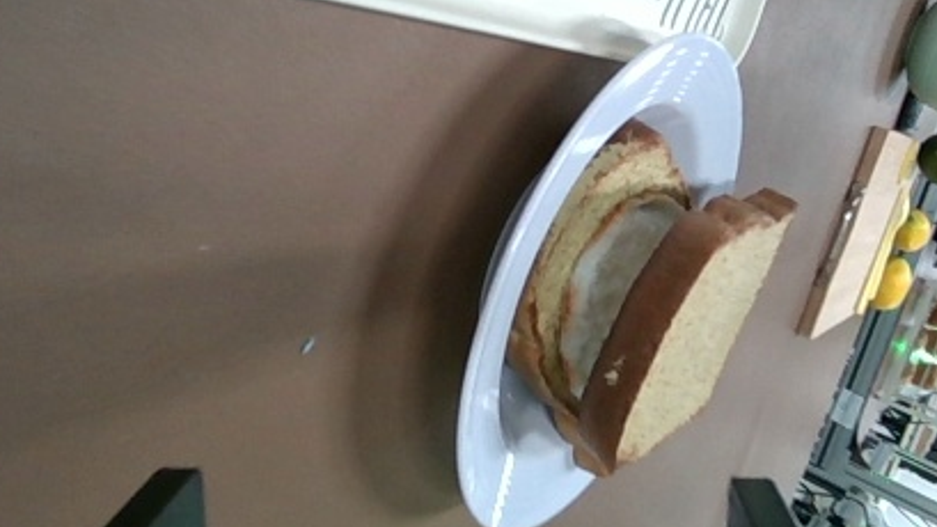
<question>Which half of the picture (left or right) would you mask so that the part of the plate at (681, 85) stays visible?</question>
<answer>left</answer>
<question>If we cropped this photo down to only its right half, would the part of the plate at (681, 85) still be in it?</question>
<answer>yes</answer>
